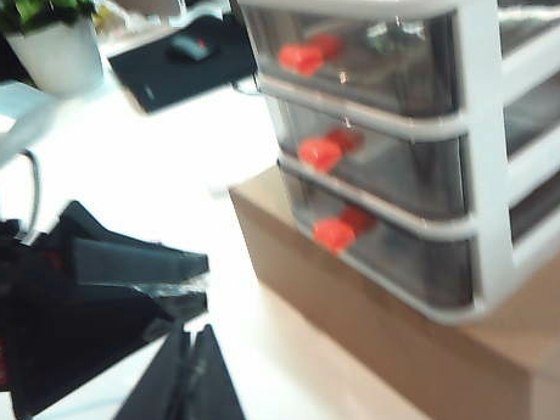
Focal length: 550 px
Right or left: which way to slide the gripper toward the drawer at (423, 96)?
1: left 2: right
2: right
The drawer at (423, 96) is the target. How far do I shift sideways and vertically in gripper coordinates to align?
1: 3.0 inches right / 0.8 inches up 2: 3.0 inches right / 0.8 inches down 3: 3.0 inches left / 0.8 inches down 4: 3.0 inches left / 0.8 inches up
2: 3.0 inches right / 0.8 inches down
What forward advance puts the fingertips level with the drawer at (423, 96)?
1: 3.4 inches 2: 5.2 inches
2: 5.2 inches
